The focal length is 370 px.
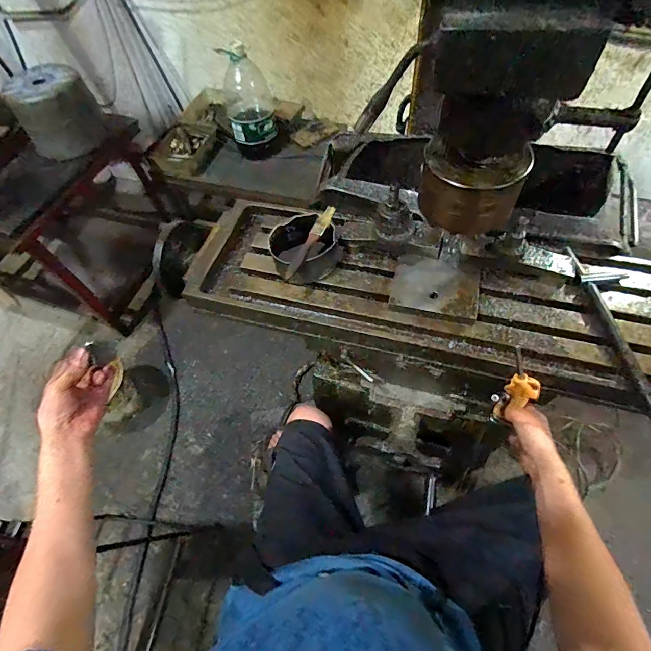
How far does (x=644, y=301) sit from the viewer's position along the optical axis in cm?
55.7

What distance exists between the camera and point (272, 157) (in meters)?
1.517

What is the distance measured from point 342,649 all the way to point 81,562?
279 millimetres

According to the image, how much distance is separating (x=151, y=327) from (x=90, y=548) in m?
1.384

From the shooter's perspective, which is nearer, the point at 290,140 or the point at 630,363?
the point at 630,363

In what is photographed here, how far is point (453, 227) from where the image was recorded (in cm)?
49.9

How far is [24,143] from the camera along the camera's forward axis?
1.199 metres

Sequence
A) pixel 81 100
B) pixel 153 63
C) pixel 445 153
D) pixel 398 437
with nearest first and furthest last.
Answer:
1. pixel 445 153
2. pixel 398 437
3. pixel 81 100
4. pixel 153 63

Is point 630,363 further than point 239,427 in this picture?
No

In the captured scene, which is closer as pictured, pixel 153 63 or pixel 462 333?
pixel 462 333

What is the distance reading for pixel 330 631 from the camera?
315 mm

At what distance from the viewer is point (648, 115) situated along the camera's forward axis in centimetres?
128.5

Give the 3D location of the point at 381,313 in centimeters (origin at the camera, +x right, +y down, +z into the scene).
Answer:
(8.7, -1.9, 57.0)

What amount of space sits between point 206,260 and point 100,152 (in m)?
1.004

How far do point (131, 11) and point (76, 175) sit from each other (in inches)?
35.41

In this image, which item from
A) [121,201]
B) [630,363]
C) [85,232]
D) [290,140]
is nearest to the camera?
[630,363]

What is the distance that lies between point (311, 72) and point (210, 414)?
59.94 inches

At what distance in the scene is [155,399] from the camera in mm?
1445

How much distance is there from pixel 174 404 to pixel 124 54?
5.293ft

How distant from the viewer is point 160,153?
64.18 inches

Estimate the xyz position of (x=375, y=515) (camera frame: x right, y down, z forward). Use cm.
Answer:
(8.6, 32.7, 63.3)

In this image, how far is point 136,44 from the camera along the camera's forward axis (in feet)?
5.536

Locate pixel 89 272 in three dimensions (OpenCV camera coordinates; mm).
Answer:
(-1232, -276, 1918)
